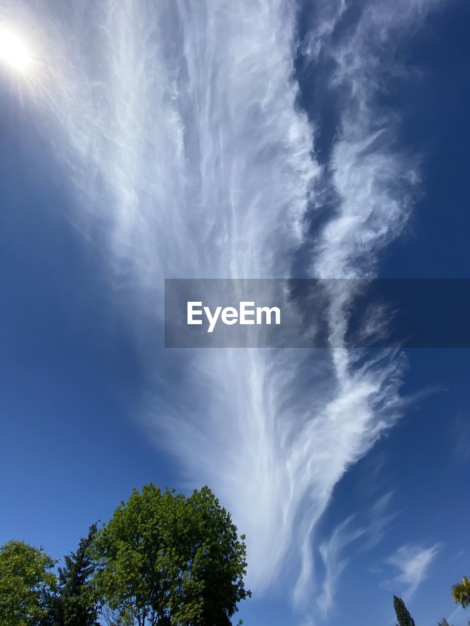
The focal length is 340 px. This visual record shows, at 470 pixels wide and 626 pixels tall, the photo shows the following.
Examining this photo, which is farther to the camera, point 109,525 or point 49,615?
point 49,615

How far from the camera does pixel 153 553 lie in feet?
75.5

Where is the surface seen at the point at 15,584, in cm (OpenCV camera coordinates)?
(-1937, 2405, 3006)

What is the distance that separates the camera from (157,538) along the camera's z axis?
23.6 metres

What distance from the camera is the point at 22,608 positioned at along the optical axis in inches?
1194

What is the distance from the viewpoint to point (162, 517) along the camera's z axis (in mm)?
24266

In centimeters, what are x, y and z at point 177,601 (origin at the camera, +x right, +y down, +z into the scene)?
(-358, 1812, 2134)

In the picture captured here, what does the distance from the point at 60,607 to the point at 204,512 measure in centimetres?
2538

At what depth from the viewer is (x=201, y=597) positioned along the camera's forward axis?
21188 mm

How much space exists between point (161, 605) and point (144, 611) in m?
1.34

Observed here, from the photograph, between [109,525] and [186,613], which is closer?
[186,613]

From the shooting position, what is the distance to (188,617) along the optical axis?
20266 millimetres

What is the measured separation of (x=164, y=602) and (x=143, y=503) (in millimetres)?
6243

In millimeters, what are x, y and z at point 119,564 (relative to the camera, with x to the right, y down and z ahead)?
(-7509, 16303, 22047)

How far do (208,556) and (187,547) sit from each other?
1.76 metres

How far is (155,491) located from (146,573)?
18.0ft

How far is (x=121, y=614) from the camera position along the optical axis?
21.3m

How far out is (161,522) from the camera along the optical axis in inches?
944

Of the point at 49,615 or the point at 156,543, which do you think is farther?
the point at 49,615

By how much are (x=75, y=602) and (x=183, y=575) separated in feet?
77.9

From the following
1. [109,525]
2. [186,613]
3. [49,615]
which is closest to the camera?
[186,613]

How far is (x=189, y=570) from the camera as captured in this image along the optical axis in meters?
22.7

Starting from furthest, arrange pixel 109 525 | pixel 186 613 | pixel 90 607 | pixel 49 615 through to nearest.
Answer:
pixel 49 615 → pixel 90 607 → pixel 109 525 → pixel 186 613
